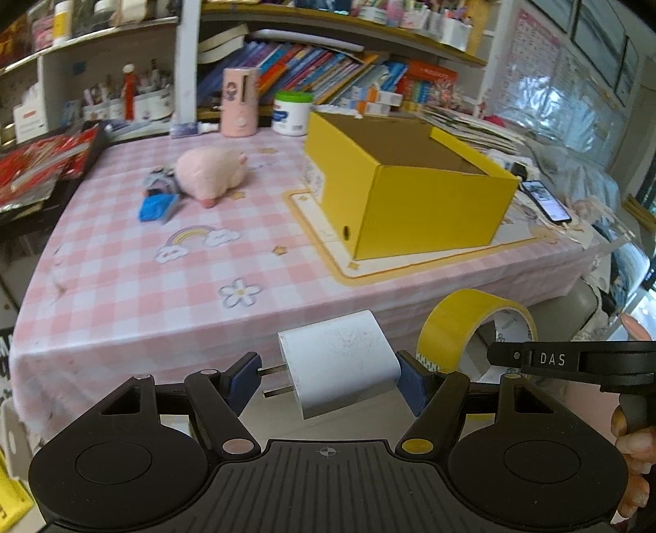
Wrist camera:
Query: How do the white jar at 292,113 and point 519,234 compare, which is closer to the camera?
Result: Point 519,234.
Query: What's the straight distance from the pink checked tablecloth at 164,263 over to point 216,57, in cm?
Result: 58.7 centimeters.
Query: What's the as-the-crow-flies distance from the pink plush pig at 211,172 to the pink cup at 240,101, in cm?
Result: 31.6 centimeters.
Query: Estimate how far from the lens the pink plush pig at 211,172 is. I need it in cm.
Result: 35.9 centimeters.
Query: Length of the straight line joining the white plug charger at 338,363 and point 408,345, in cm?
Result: 31.6 centimeters.
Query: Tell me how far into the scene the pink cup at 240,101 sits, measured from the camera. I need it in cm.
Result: 55.4 centimeters.
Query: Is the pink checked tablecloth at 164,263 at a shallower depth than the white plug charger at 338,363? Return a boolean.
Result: False
